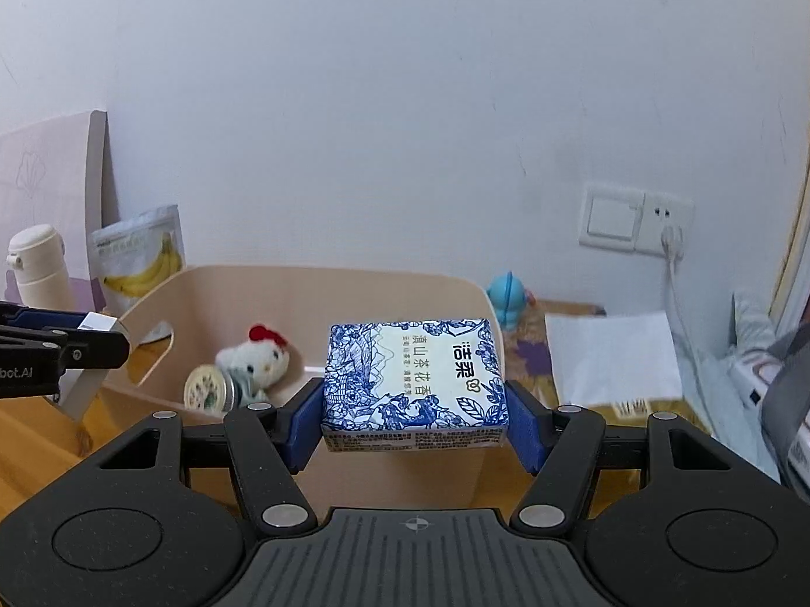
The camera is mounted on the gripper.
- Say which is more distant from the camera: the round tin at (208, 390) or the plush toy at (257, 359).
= plush toy
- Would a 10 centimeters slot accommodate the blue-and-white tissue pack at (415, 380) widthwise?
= yes
